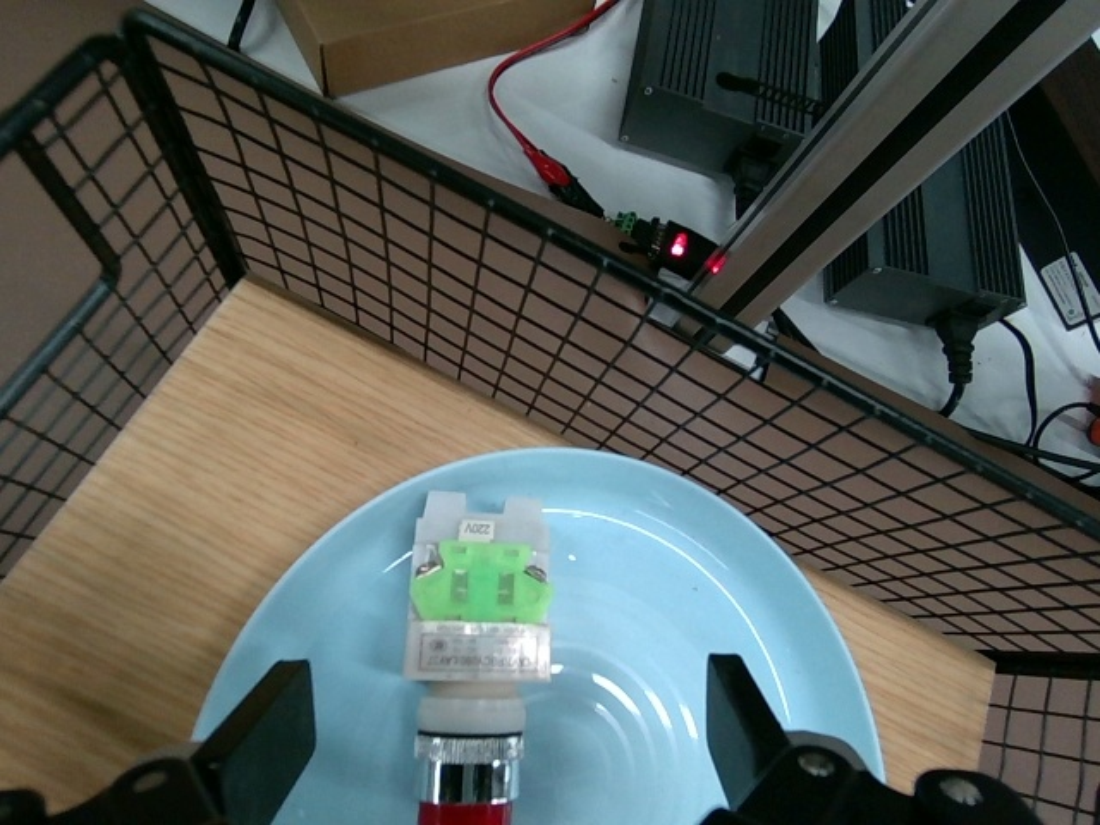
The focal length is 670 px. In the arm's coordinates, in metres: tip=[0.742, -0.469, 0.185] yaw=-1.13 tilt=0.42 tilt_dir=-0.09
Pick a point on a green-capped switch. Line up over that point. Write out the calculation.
Green-capped switch: at (483, 580)
Spot straight below the gripper: (513, 671)
Gap right in the picture ≈ -0.007 m
Gap up in the picture ≈ 0.022 m
Picture right, in the arm's axes = (cos(yaw), sin(yaw)) = (cos(-1.13), sin(-1.13)) = (0.427, -0.904)
Picture up, in the arm's axes = (-sin(yaw), cos(yaw)) = (0.904, 0.427)
Move = gap right * picture right + gap up * picture up = -0.007 * (0.427, -0.904) + 0.022 * (0.904, 0.427) = (0.017, 0.016) m
New position = tip + move = (0.742, -0.469) + (0.017, 0.016) = (0.759, -0.453) m
Length of the move = sqrt(0.017^2 + 0.016^2) = 0.023 m
Lined up already (within 0.02 m)? 0.023 >= 0.02, so no
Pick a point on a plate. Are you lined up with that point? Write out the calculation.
Plate: at (666, 576)
Spot straight below the gripper: (513, 671)
Gap right in the picture ≈ 0.052 m
Gap up in the picture ≈ 0.024 m
Picture right, in the arm's axes = (cos(yaw), sin(yaw)) = (cos(-1.13), sin(-1.13)) = (0.427, -0.904)
Picture up, in the arm's axes = (-sin(yaw), cos(yaw)) = (0.904, 0.427)
Move = gap right * picture right + gap up * picture up = 0.052 * (0.427, -0.904) + 0.024 * (0.904, 0.427) = (0.044, -0.037) m
New position = tip + move = (0.742, -0.469) + (0.044, -0.037) = (0.786, -0.506) m
Length of the move = sqrt(0.044^2 + (-0.037)^2) = 0.057 m
Lined up (within 0.02 m)? 0.057 >= 0.02, so no
